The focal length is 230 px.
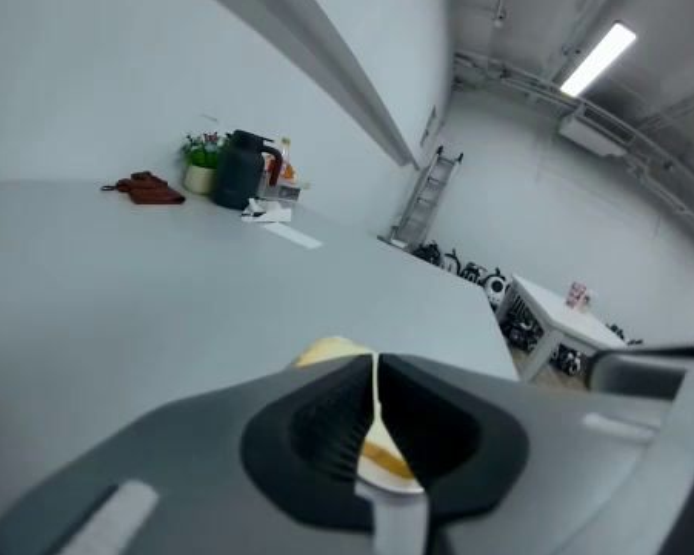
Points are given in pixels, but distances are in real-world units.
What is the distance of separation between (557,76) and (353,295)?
142.42 inches

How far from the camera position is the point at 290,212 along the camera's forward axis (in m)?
0.651

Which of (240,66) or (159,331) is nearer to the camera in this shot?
(159,331)

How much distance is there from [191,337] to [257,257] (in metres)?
0.225

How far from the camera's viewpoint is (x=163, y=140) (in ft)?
1.638

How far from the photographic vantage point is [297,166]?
42.68 inches

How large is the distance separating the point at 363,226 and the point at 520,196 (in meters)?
2.376

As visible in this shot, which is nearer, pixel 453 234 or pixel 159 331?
pixel 159 331

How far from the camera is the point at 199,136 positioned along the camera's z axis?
0.546m

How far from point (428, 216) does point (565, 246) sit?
2.157m

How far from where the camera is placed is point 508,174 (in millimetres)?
2653

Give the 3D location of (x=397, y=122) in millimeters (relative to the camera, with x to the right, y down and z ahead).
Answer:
(383, -1199, 1515)

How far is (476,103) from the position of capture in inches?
100.63

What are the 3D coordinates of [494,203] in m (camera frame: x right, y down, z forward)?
(2.121, -1.013, 2.824)

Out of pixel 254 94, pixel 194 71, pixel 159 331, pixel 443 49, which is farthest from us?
pixel 443 49

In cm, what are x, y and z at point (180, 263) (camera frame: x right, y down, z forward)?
(-24.9, -1.3, 31.4)

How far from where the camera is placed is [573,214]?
240.9 centimetres

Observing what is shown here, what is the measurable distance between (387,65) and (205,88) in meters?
1.032

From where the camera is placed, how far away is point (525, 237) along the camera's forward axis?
2762 mm

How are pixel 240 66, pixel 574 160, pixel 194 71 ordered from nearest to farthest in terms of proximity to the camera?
pixel 194 71, pixel 240 66, pixel 574 160

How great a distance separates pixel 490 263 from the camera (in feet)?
9.941

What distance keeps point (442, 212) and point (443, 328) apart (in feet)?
10.336

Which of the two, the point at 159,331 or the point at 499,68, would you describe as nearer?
the point at 159,331
